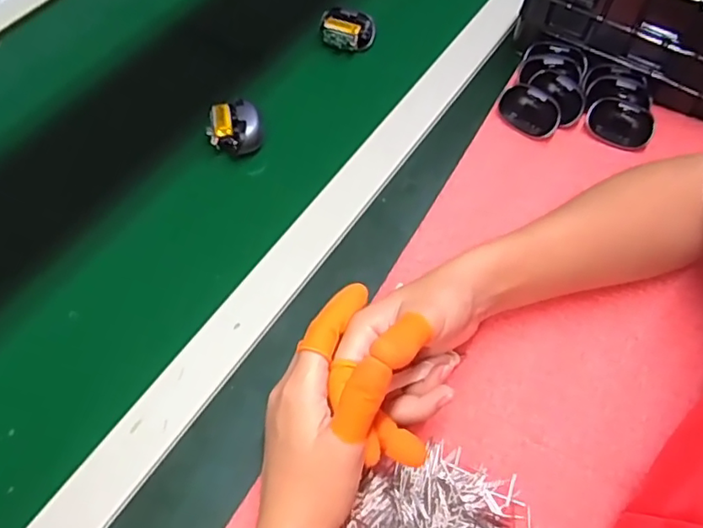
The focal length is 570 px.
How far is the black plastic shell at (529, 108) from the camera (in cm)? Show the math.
Edges: (504, 91), (557, 128)
Physical span ≈ 6.0 cm
Span in pixels = √((557 - 504)² + (128 - 91)²) = 65 px
Depth = focal length · physical span / span in pixels = 570 · 6.0 / 65 = 52.6 cm
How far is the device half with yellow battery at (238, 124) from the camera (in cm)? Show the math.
Edges: (238, 99), (238, 157)
Physical span ≈ 5.4 cm
Span in pixels = 157 - 99 = 58 px
Depth = focal length · physical span / span in pixels = 570 · 5.4 / 58 = 53.1 cm
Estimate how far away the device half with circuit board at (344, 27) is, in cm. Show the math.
Edges: (320, 29), (375, 29)
Physical span ≈ 5.9 cm
Span in pixels = 375 - 320 = 55 px
Depth = focal length · physical span / span in pixels = 570 · 5.9 / 55 = 61.1 cm
